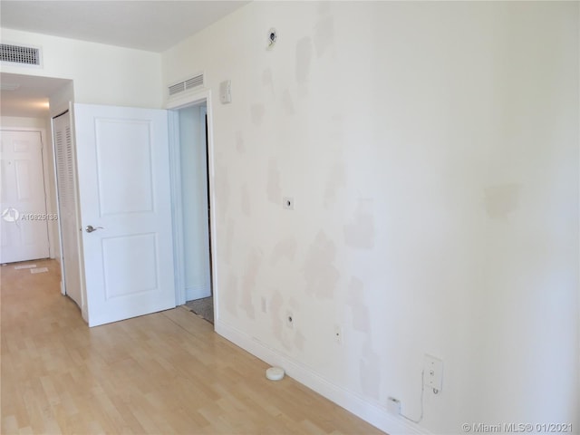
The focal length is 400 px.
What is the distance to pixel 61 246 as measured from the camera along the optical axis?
4.55 m

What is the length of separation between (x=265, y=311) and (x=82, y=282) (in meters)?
1.94

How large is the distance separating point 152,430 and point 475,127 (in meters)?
2.25

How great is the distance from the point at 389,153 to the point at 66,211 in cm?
365

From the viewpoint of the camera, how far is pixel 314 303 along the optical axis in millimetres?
2518

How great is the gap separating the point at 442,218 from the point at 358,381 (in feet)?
3.61

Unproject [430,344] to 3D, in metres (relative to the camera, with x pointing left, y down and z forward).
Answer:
(-0.67, 0.61, 1.91)

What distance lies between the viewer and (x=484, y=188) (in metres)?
1.64

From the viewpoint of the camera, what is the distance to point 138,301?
3906 millimetres

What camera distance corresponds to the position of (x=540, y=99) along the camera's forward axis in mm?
1465

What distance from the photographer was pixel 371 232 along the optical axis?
211cm

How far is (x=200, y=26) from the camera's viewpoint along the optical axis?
3215mm

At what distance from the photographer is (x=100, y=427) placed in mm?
2240

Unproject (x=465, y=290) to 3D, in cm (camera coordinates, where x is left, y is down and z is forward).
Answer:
(-77, 32, 175)

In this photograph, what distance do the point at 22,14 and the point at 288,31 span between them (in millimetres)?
2003

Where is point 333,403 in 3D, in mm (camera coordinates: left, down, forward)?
(-268, 1136, 2430)

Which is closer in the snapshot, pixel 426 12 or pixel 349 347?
pixel 426 12

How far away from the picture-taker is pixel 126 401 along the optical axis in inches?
97.9

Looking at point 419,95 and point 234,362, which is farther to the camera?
point 234,362

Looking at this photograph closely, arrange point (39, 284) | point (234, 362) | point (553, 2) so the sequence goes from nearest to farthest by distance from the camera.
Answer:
point (553, 2)
point (234, 362)
point (39, 284)

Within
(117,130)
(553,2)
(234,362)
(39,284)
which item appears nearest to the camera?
(553,2)

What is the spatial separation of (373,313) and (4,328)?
345 centimetres

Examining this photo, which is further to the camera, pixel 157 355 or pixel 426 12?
pixel 157 355
